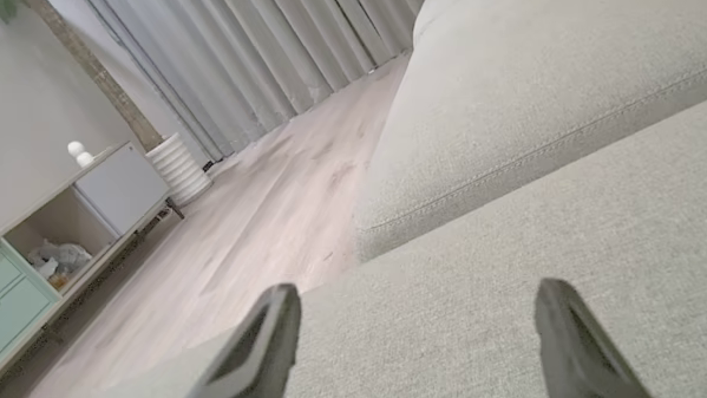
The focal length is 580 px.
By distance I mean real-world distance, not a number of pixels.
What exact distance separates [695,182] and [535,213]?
0.103 meters

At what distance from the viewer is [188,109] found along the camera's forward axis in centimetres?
412.9

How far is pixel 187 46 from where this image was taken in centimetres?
394.8

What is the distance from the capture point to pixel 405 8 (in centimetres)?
359.2

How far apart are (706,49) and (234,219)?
2236mm

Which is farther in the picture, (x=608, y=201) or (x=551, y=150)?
(x=551, y=150)

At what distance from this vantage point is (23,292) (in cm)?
227.7

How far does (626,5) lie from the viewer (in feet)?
2.314

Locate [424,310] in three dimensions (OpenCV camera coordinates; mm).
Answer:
(43, 67, 346)

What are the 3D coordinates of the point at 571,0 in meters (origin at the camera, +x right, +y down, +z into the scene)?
(0.319, -0.290, 0.852)

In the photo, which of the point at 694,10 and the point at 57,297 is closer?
the point at 694,10

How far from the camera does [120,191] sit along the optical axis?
293.7cm

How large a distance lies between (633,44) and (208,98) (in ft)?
12.197

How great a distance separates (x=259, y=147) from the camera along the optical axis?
12.490ft

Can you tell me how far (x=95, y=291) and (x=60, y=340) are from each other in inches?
18.64

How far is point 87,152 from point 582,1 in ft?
9.605

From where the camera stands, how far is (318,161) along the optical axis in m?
2.582

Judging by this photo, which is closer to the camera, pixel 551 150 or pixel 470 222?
pixel 470 222

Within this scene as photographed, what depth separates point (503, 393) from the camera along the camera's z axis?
24.9 cm

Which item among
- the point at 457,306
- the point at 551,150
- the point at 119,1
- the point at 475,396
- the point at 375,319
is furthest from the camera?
the point at 119,1

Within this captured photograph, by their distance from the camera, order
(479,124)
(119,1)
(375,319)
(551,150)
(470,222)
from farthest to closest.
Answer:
(119,1), (479,124), (551,150), (470,222), (375,319)

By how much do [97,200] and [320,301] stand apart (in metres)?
2.592

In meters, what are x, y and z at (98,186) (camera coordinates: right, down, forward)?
(-1.179, -0.053, 2.841)
